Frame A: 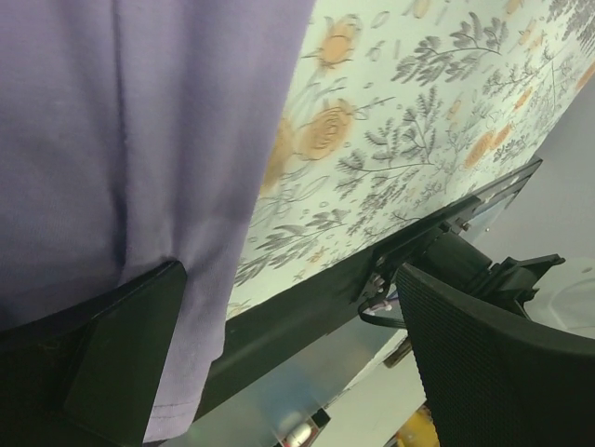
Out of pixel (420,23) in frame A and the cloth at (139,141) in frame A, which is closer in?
the cloth at (139,141) in frame A

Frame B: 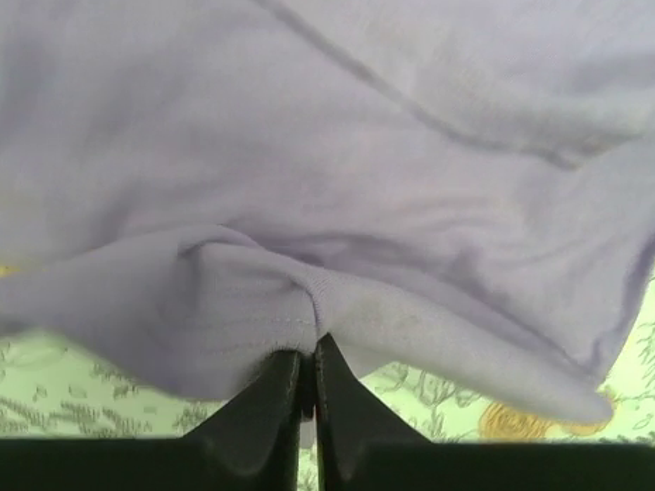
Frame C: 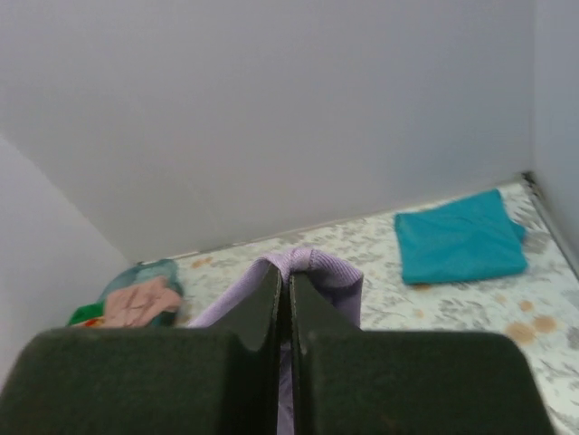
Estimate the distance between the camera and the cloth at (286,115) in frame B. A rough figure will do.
0.20 m

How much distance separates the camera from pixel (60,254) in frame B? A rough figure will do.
0.19 m

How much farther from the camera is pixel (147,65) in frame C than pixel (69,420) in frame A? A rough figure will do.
0.69 m

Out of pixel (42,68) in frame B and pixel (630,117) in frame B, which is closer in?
pixel (42,68) in frame B

